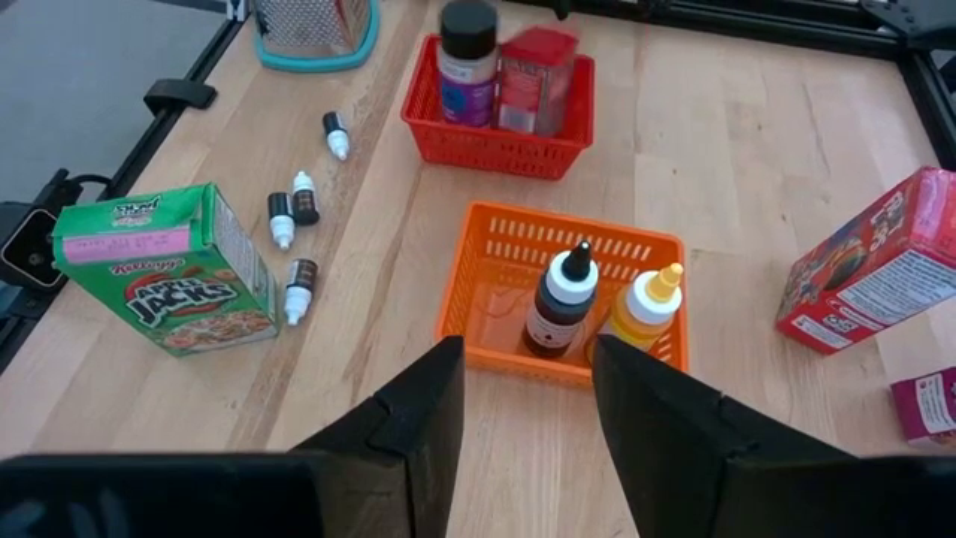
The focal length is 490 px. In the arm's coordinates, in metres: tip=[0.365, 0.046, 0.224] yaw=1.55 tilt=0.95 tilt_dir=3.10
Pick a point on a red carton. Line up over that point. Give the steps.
Red carton: pixel (534, 75)
Going straight down, the gripper lands at: (484, 508)
Offset right in the image ≈ 0.033 m
Offset up in the image ≈ 0.283 m
Image right, in the arm's axes = (cos(yaw), sin(yaw)) = (cos(1.55), sin(1.55)) = (0.021, 1.000)
Image up, in the arm's axes = (-sin(yaw), cos(yaw)) = (-1.000, 0.021)
Move = offset right · image right + offset up · image up = 0.033 · (0.021, 1.000) + 0.283 · (-1.000, 0.021) = (-0.282, 0.039) m
Goal = tip + move = (0.365, 0.046) + (-0.282, 0.039) = (0.083, 0.085) m
Length of the move = √((-0.282)² + 0.039²) = 0.285 m
Already lined up (within 0.02 m)? 0.285 ≥ 0.02, so no
